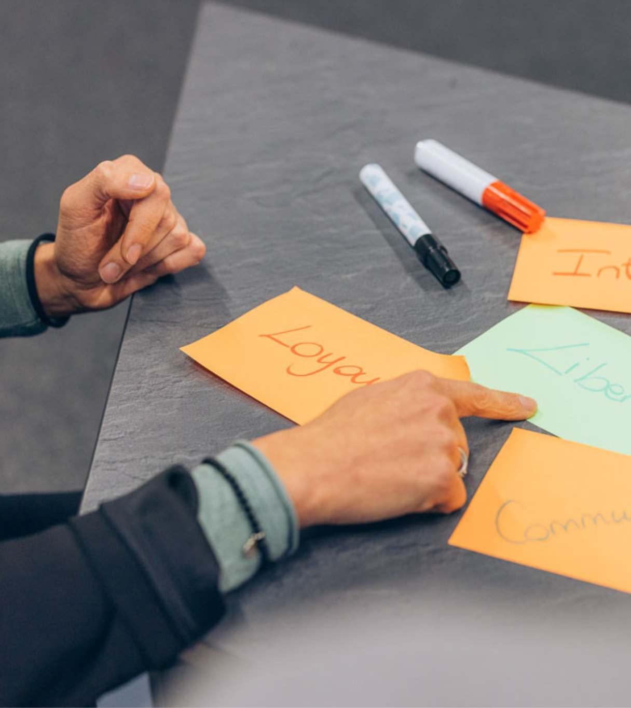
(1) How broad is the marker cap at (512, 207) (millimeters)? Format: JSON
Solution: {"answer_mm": 23}
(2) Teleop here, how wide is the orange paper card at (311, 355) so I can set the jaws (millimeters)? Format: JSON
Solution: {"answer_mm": 88}
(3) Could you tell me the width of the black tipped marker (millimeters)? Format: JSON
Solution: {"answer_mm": 19}
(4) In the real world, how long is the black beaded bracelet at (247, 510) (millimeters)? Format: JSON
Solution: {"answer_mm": 71}
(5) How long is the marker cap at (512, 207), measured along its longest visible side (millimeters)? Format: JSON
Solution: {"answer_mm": 52}
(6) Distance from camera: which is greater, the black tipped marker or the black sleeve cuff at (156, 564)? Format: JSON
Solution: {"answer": "black tipped marker"}
